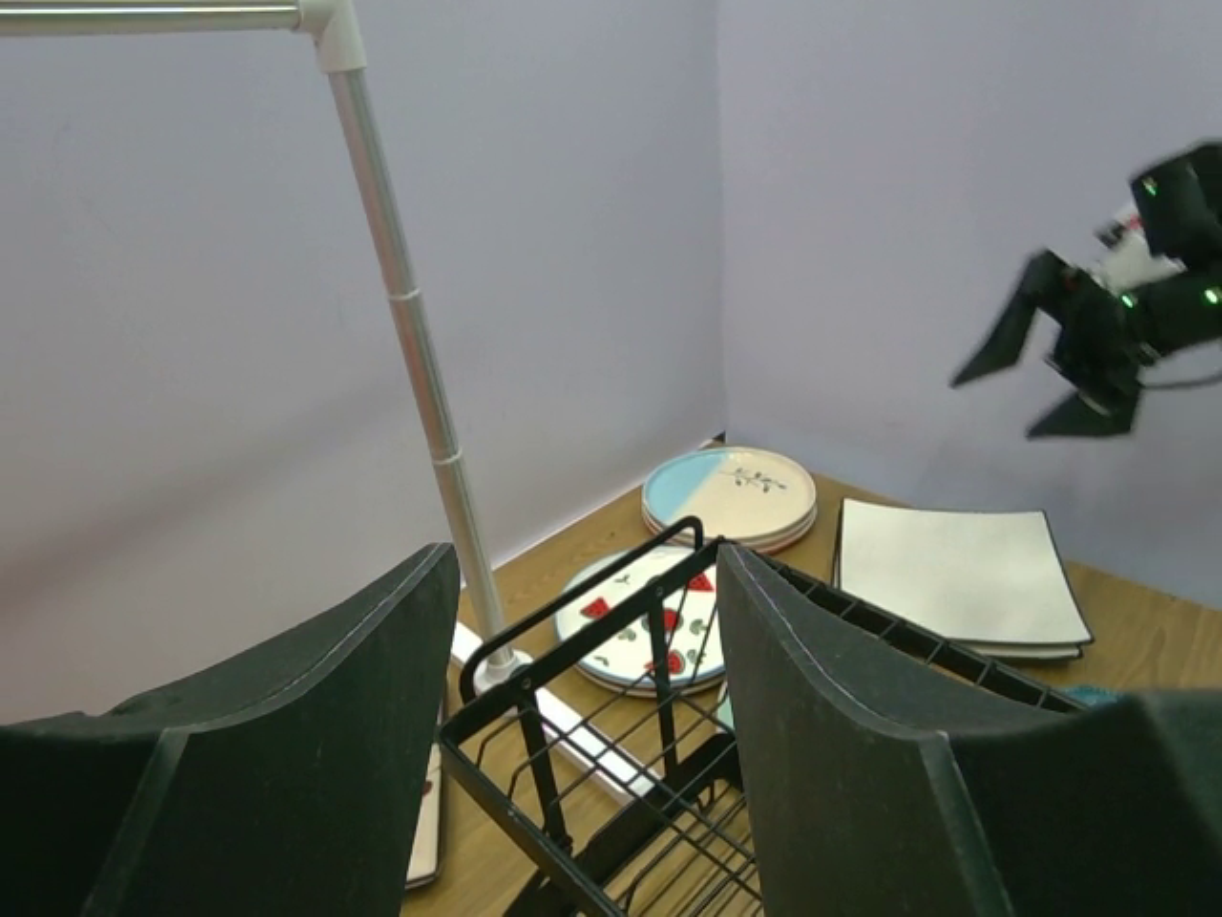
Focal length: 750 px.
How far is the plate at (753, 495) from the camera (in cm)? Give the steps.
True size ≈ 20.9 cm
Opposite edges: (649, 477), (814, 507)
Size in pixels = √((814 - 649)² + (507 - 477)²) = 168 px
Distance from the camera = focal length · true size / size in pixels = 750 · 20.9 / 168 = 93.3 cm
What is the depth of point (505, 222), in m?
0.759
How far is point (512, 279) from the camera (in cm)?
78.5
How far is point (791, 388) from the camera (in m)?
1.027
